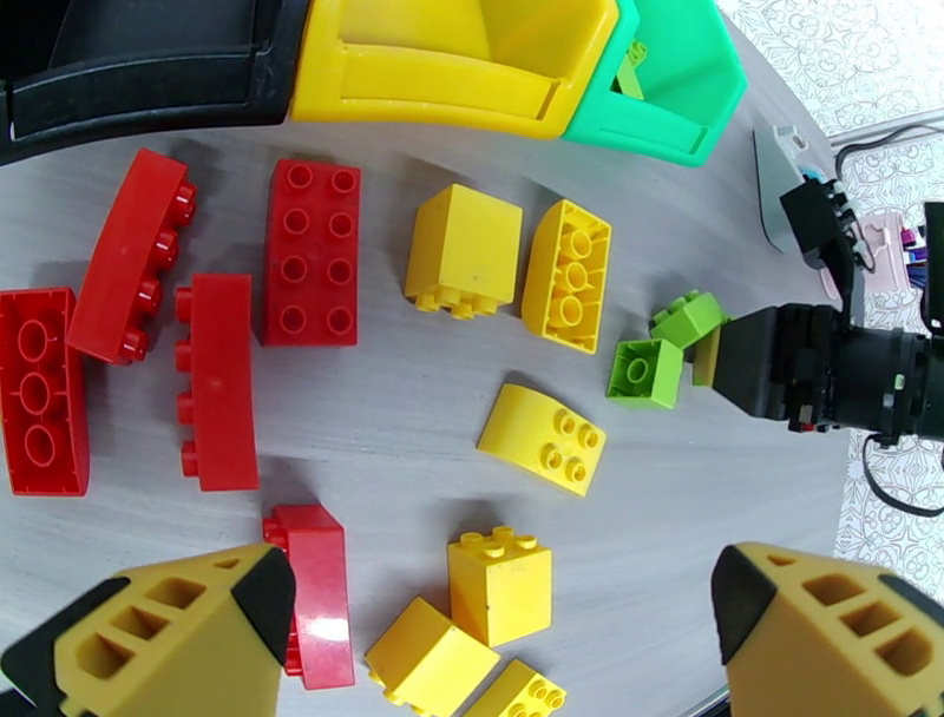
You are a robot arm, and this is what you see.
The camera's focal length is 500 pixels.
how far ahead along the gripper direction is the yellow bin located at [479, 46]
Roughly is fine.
21 cm along the approach axis.
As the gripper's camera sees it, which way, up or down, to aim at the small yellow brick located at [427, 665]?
Go down.
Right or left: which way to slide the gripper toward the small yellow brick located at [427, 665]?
Left, as far as I can tell.
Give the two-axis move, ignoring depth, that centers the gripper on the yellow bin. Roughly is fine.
Shift 1 cm to the left and 12 cm up.
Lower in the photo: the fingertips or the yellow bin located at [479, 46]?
In the photo, the fingertips appear lower than the yellow bin located at [479, 46].
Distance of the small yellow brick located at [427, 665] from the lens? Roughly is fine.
I'd say 15 cm.
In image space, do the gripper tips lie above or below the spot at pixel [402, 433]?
The gripper tips appear below the spot at pixel [402, 433] in the picture.
